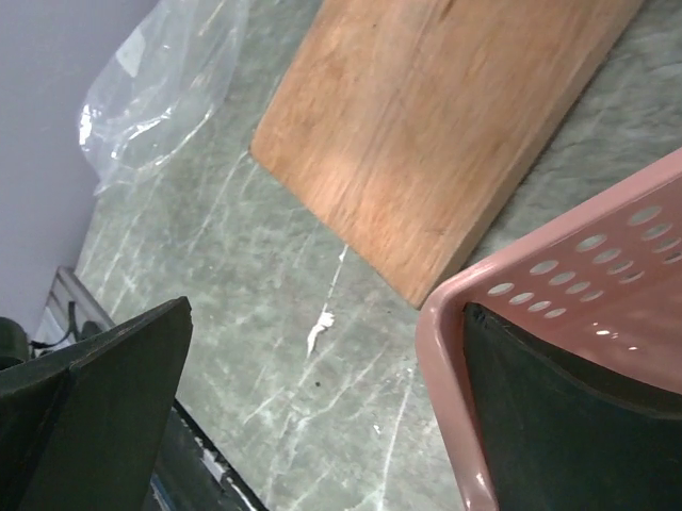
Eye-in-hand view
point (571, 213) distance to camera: 12.5 centimetres
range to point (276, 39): 41.1 centimetres
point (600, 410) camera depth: 6.9 centimetres
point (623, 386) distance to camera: 8.0 centimetres
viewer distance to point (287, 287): 33.0 centimetres
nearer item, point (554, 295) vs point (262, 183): point (554, 295)
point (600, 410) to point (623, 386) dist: 1.5 centimetres
